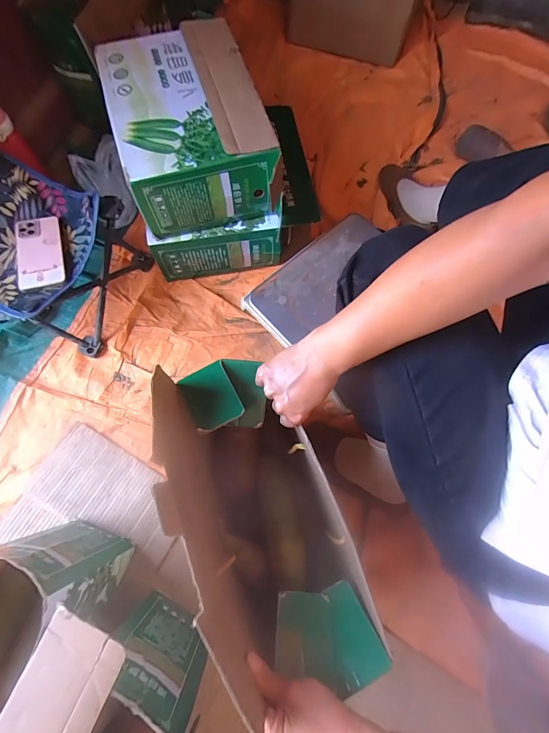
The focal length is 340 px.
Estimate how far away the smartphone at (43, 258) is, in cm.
61.0
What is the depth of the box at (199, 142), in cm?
65.9
